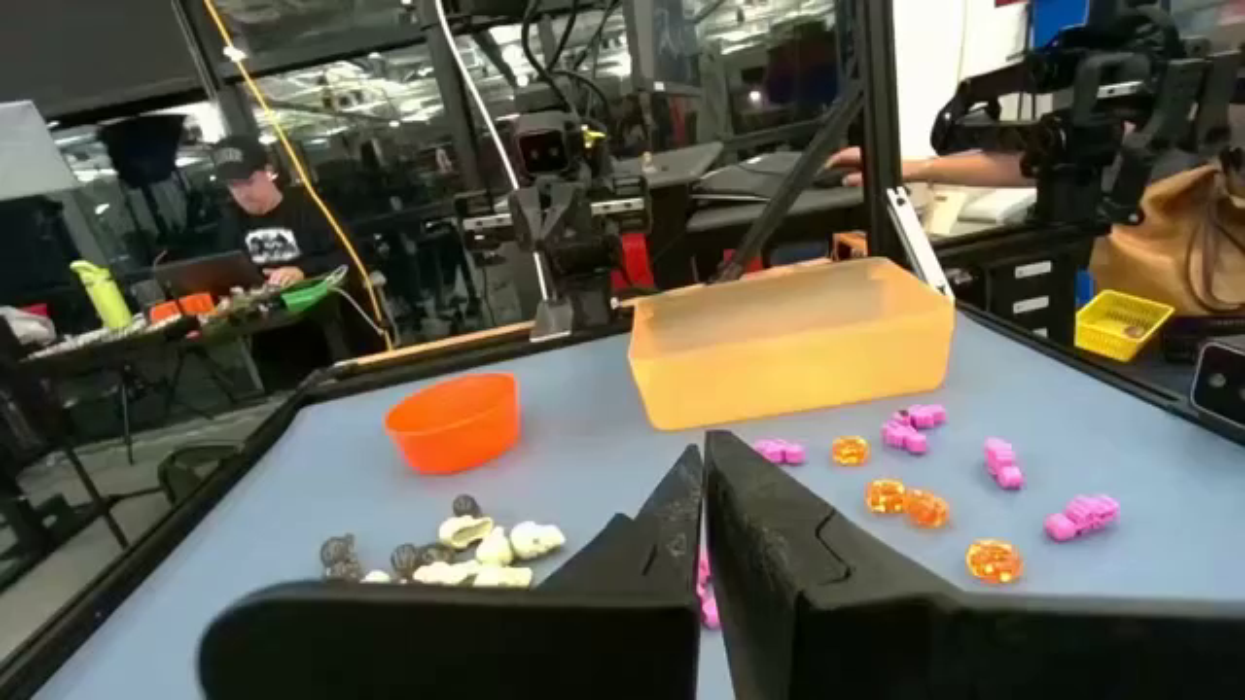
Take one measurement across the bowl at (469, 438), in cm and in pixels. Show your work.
Physical span: about 10.3 cm
Edges: (396, 445), (518, 404)
Span in pixels = sqrt((518 - 396)^2 + (445 - 404)^2) = 129 px
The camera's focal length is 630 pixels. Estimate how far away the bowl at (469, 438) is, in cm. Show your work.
Distance = focal length * physical span / span in pixels = 630 * 10.3 / 129 = 50.3 cm
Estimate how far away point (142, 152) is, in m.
2.833
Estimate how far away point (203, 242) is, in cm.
296.9
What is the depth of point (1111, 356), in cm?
114.8
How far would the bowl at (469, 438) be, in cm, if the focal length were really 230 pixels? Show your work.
Distance = focal length * physical span / span in pixels = 230 * 10.3 / 129 = 18.4 cm
